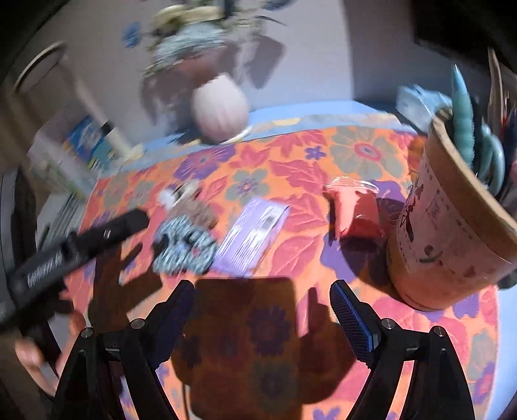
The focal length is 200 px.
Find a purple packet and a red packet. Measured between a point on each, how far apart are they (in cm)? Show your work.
Purple packet: pixel (254, 237), depth ≈ 17.6 cm
Red packet: pixel (355, 210), depth ≈ 15.3 cm
Offset across the image ≈ 8.8 cm
Depth offset = 17.6 − 15.3 = 2.3 cm
Distance = √(offset across the image² + depth offset²) = √(8.8² + 2.3²) = 9.1 cm
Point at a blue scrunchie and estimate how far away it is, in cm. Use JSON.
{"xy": [183, 247], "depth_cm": 18.5}
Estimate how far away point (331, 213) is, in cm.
18.9
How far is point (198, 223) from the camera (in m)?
0.193
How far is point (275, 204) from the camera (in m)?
0.193
